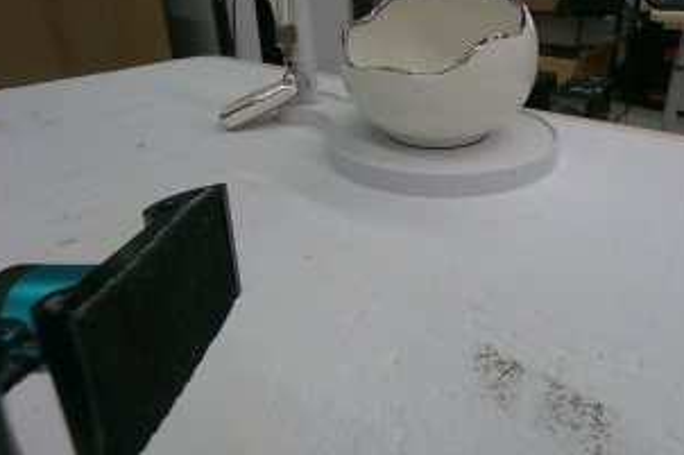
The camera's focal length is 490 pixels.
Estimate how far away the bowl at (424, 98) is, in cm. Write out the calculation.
True size ~ 12.2 cm
Opposite edges: (350, 96), (535, 35)
Size in the image = sqrt((535 - 350)**2 + (96 - 35)**2) = 195 px
Distance from the camera = focal length * true size / size in the image = 490 * 12.2 / 195 = 30.7 cm
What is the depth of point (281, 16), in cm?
40.6
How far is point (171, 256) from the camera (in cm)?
7.0
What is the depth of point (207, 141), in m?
0.387
